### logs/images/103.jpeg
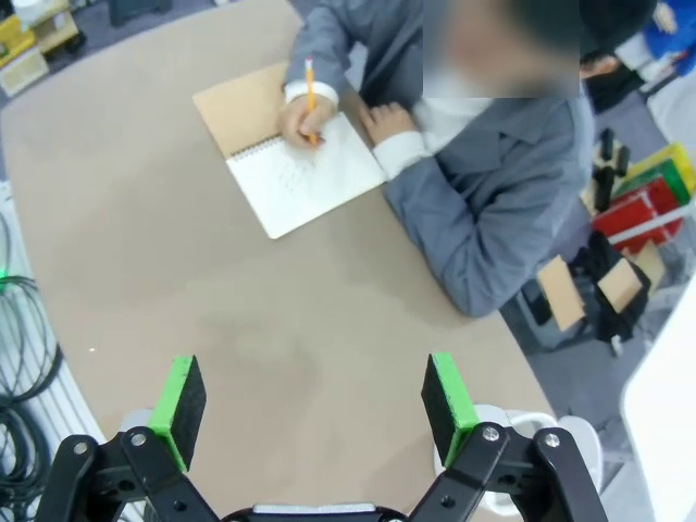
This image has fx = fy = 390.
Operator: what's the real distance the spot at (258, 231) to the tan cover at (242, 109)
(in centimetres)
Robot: As the crow flies, the spot at (258, 231) to the tan cover at (242, 109) is 20.8 centimetres.
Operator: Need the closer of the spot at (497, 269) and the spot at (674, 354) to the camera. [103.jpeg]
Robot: Comparing the spot at (497, 269) and the spot at (674, 354), the smaller distance from the camera belongs to the spot at (497, 269).
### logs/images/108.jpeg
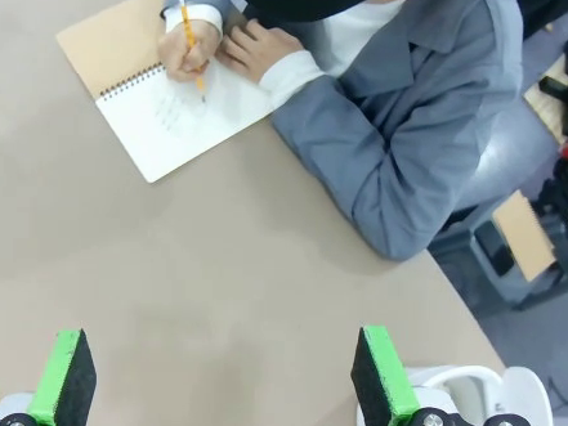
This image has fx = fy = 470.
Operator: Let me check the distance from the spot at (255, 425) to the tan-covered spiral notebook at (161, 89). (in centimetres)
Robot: The real-world distance between the spot at (255, 425) and the tan-covered spiral notebook at (161, 89) is approximately 44.1 centimetres.
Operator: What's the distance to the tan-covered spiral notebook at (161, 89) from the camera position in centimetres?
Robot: The depth at the tan-covered spiral notebook at (161, 89) is 59.8 centimetres.
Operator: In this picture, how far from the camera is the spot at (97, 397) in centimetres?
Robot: The depth of the spot at (97, 397) is 46.9 centimetres.
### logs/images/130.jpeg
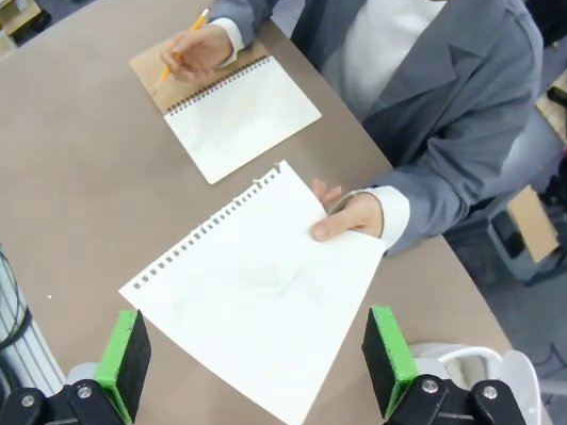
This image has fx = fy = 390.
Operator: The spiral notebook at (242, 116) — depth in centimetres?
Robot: The camera is separated from the spiral notebook at (242, 116) by 59.1 centimetres.
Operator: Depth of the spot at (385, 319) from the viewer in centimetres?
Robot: The estimated depth of the spot at (385, 319) from the camera is 12.4 centimetres.
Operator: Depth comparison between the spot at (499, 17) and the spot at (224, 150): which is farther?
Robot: Comparing the spot at (499, 17) with the spot at (224, 150), the object at greater depth is the spot at (224, 150).
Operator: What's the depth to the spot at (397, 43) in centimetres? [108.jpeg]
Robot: The camera is separated from the spot at (397, 43) by 52.1 centimetres.
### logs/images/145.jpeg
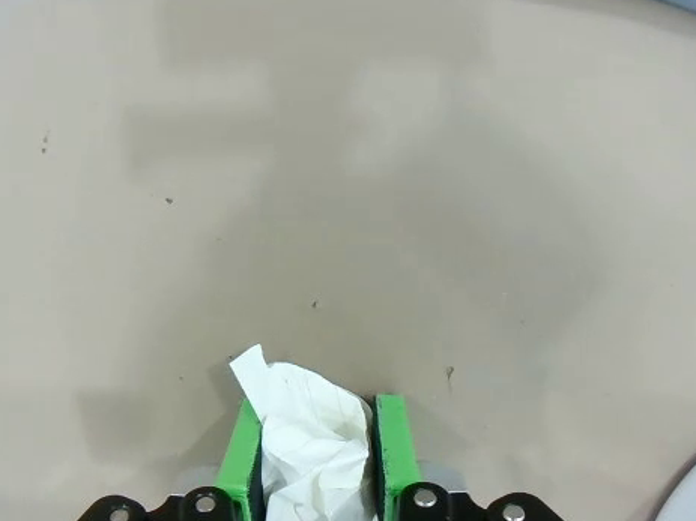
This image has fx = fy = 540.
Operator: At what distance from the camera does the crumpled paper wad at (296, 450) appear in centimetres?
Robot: The camera sees the crumpled paper wad at (296, 450) at a depth of 12.4 centimetres.
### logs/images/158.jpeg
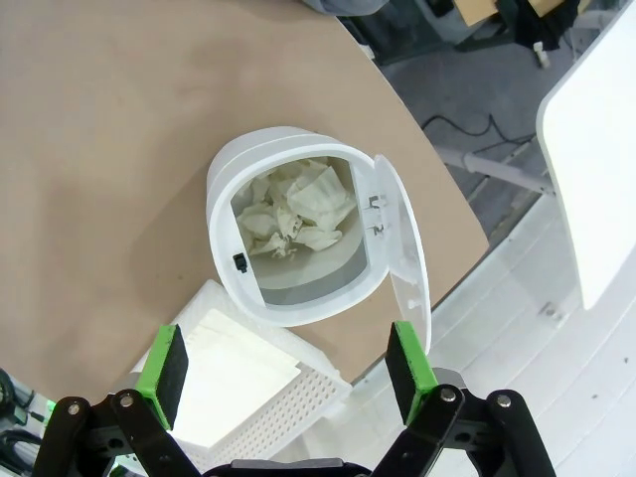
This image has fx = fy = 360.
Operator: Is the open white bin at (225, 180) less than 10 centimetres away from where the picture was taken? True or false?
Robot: false
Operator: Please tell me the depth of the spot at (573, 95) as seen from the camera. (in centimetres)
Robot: Seen from the camera, the spot at (573, 95) lies at a depth of 44.6 centimetres.
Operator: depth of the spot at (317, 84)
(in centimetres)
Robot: The spot at (317, 84) has a depth from the camera of 33.2 centimetres.
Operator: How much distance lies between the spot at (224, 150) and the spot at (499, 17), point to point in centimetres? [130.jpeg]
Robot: As the crow flies, the spot at (224, 150) to the spot at (499, 17) is 42.7 centimetres.
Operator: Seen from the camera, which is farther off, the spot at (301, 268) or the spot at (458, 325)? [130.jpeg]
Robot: Between the spot at (301, 268) and the spot at (458, 325), the object deeper in the scene is the spot at (458, 325).
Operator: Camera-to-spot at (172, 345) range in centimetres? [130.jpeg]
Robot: Measured from the camera, the spot at (172, 345) is 49.6 centimetres away.
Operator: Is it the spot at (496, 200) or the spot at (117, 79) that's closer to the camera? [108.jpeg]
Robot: Between the spot at (496, 200) and the spot at (117, 79), the one more in the foreground is the spot at (117, 79).
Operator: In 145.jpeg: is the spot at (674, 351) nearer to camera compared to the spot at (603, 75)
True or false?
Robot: false
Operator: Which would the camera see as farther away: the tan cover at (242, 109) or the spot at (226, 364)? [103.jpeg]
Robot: Ranking the tan cover at (242, 109) and the spot at (226, 364) by depth, the farther comes out as the tan cover at (242, 109).
